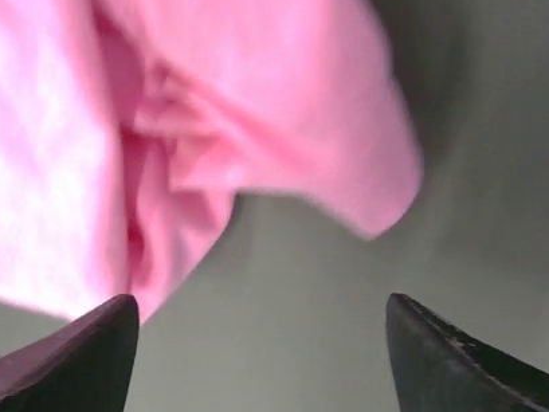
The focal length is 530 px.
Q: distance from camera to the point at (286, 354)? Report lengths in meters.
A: roughly 0.218 m
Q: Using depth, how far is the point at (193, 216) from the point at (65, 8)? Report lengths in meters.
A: roughly 0.082 m
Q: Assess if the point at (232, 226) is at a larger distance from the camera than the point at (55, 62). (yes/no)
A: yes
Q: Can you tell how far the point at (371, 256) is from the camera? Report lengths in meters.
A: roughly 0.180 m
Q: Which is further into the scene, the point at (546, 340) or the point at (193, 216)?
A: the point at (193, 216)
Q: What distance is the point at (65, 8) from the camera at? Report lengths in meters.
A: roughly 0.129 m
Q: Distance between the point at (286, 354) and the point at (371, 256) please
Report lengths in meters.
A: roughly 0.065 m
